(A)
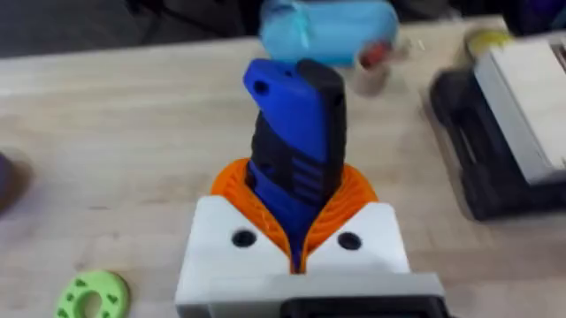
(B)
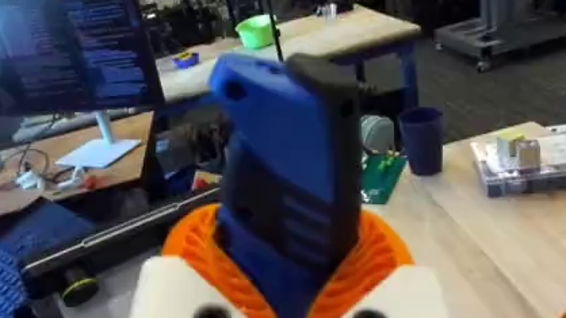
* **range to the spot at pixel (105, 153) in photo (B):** 158 cm.
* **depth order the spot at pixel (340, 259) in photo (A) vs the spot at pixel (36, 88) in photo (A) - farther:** The spot at pixel (36, 88) in photo (A).
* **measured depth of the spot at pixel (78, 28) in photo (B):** 138 cm.
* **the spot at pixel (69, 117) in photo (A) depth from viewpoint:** 59 cm.
